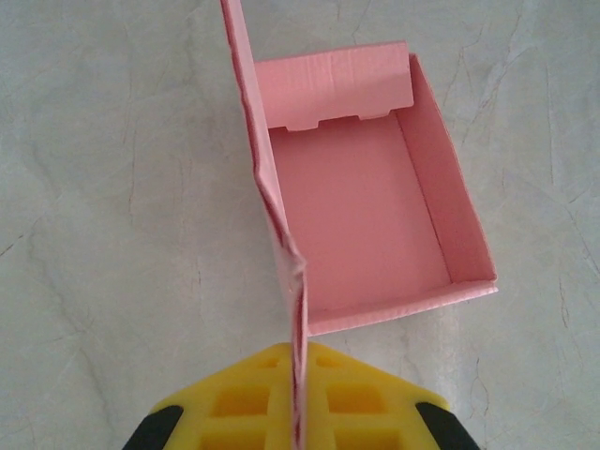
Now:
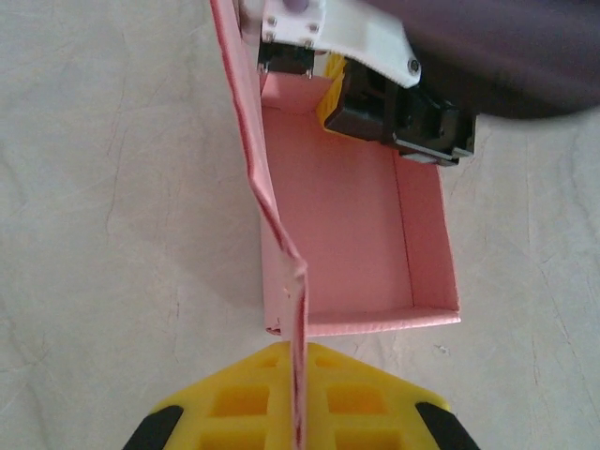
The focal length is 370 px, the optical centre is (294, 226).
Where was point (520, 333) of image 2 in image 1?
[546, 276]
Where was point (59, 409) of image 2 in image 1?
[108, 368]
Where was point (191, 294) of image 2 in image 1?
[210, 263]
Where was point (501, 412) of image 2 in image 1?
[526, 355]
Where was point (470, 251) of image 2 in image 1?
[486, 198]
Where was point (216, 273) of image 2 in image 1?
[231, 241]
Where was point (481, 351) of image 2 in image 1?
[502, 296]
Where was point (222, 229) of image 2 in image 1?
[233, 200]
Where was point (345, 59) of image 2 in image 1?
moved
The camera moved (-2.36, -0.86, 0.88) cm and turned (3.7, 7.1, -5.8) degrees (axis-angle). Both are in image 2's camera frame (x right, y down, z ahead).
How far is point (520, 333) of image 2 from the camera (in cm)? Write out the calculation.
Match in image 1: (546, 276)
Lens distortion: small
With the camera's turn undone = (546, 276) rotated by (-3.7, -7.1, 5.8) degrees = (480, 318)
Parallax in x = 480 - 520 = -40 px
Pixels from centre = 480 - 294 = 186 px
Depth = (focal length * move right - pixels from centre * move ahead) / parallax = (370 * (-2.36) - 186 * 0.88) / (-40) = (-873.2 - 163.68) / (-40) = -1036.88 / (-40) = 25.9 cm
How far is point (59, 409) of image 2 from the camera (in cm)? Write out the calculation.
Match in image 1: (108, 368)
Lens distortion: small
With the camera's turn undone = (108, 368) rotated by (-3.7, -7.1, 5.8) degrees = (24, 384)
Parallax in x = 24 - 59 = -35 px
Pixels from centre = 24 - 294 = -270 px
Depth = (focal length * move right - pixels from centre * move ahead) / parallax = (370 * (-2.36) - (-270) * 0.88) / (-35) = (-873.2 - (-237.6)) / (-35) = -635.6 / (-35) = 18.2 cm
